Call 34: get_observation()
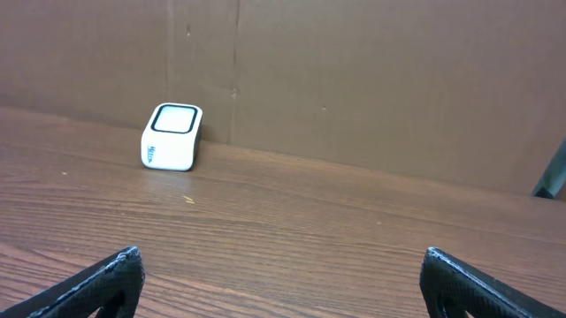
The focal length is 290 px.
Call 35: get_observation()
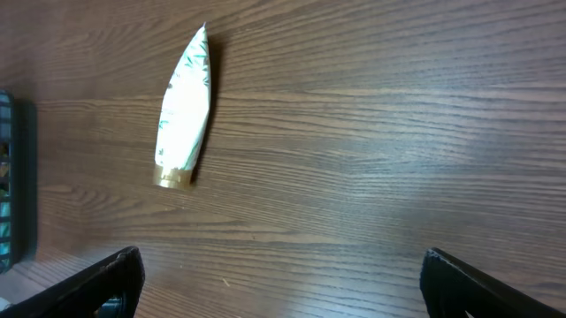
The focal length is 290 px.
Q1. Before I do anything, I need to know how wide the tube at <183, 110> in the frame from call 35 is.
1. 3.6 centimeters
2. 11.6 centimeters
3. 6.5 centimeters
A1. 3

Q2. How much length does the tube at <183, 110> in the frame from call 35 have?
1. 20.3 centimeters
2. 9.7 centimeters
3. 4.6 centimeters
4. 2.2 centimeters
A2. 1

